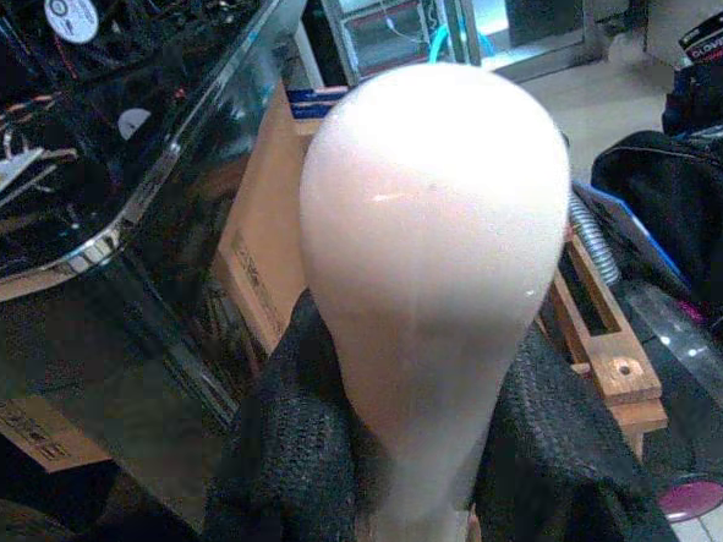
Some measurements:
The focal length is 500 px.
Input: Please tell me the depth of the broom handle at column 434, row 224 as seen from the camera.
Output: I'd say 5.4 centimetres.
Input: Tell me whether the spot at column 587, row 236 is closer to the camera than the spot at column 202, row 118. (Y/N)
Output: N
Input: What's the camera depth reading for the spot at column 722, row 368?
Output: The spot at column 722, row 368 sits about 53.6 centimetres away.
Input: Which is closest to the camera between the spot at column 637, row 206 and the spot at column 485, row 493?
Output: The spot at column 485, row 493 is closer.
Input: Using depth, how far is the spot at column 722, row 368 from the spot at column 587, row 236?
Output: Roughly 20.3 centimetres.
